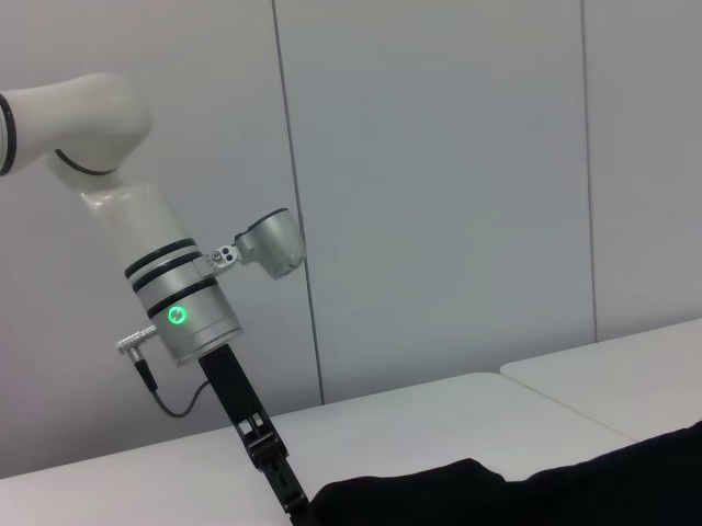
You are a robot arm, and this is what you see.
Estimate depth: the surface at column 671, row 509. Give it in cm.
Its depth is about 48.1 centimeters.

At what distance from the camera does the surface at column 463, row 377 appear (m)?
Its depth is about 0.819 meters.

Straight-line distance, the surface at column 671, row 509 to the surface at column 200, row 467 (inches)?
approx 16.2 inches

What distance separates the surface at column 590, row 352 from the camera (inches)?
33.8 inches, roughly.

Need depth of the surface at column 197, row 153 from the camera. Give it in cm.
I'd say 76.8 centimeters.

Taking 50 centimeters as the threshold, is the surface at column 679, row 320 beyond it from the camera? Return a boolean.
true

